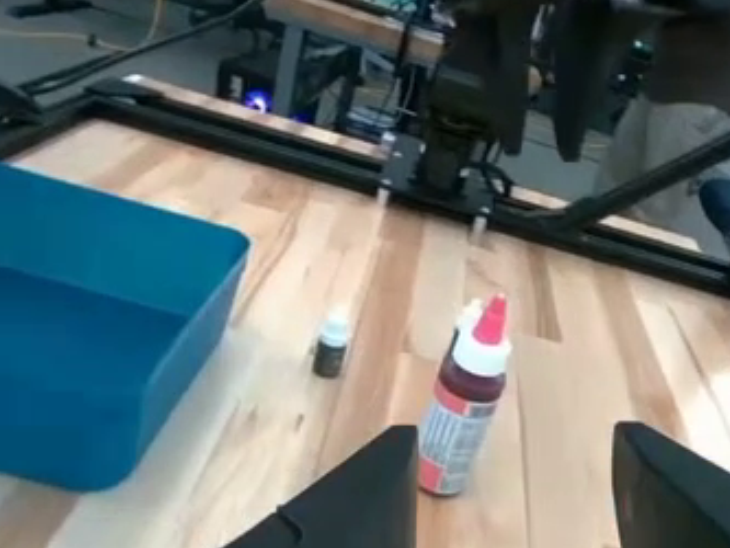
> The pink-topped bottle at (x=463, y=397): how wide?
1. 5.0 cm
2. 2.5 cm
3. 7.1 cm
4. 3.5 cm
4
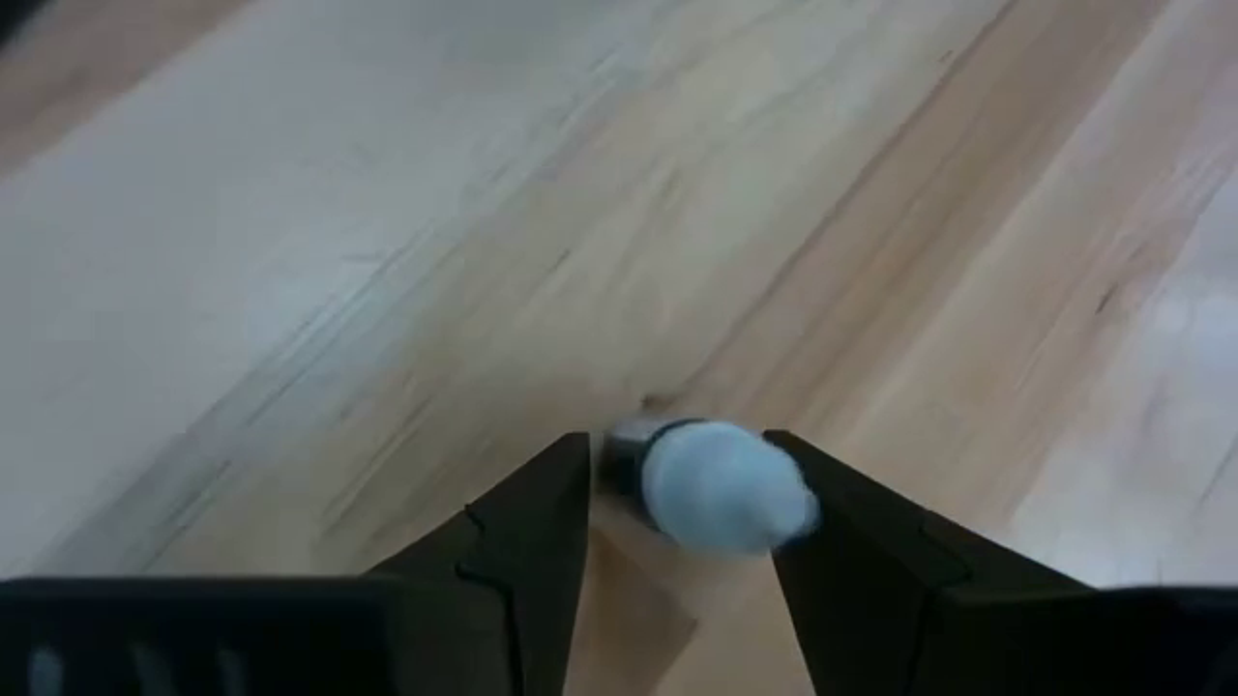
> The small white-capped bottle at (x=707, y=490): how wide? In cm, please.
1.8 cm
